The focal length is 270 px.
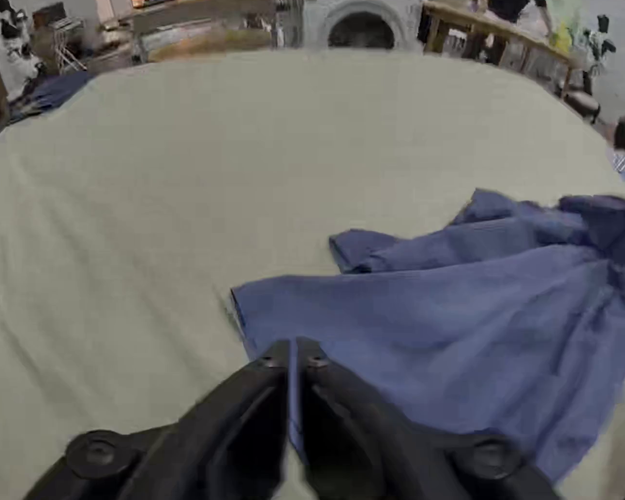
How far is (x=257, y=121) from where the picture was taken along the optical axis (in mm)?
332

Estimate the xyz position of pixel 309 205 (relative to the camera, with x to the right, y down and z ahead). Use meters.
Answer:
(-0.003, -0.041, 0.251)

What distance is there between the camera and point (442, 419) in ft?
0.475

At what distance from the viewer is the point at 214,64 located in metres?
0.477

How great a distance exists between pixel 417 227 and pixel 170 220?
22.8cm

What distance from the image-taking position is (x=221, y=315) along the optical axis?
0.606ft

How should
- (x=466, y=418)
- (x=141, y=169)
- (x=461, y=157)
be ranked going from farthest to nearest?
(x=461, y=157)
(x=141, y=169)
(x=466, y=418)

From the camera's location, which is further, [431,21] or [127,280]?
[431,21]

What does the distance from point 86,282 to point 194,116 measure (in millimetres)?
271

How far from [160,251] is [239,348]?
0.107m

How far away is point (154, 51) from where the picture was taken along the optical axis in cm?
101.0

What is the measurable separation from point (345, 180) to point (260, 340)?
178 millimetres

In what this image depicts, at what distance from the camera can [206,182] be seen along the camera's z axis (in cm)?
25.9

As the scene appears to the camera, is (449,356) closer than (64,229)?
Yes

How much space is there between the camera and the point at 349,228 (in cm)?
23.8

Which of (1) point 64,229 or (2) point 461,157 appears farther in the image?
(2) point 461,157

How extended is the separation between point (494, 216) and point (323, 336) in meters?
0.217

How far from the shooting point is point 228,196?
0.819 feet

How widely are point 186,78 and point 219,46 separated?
2.753 feet

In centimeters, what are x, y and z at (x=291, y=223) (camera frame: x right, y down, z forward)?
(-1.8, -2.3, 23.7)

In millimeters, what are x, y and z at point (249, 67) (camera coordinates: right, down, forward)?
(-122, -365, 461)

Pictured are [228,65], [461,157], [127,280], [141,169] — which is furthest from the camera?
[228,65]

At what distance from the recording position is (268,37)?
1130 mm
